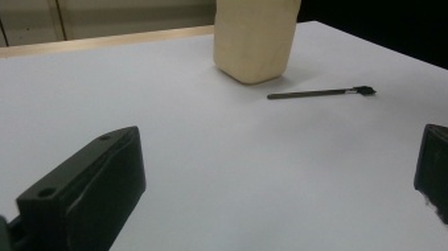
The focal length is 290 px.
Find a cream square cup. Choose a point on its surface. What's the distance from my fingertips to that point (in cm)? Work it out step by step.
Where the fingertips would meet: pixel (275, 136), depth ~ 11.4 cm
Cream square cup: pixel (258, 5), depth ~ 30.8 cm
Ahead = object depth - fingertip depth = 30.8 - 11.4 = 19.4 cm
Right of the fingertips ~ -0.2 cm
Down from the fingertips ~ -12.8 cm
Straight-line distance = sqrt(ahead**2 + right**2 + down**2) = sqrt(19.4**2 + (-0.2)**2 + (-12.8)**2) = 23.2 cm
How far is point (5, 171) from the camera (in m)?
0.20
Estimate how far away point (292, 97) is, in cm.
35.7
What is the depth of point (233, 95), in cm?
34.0
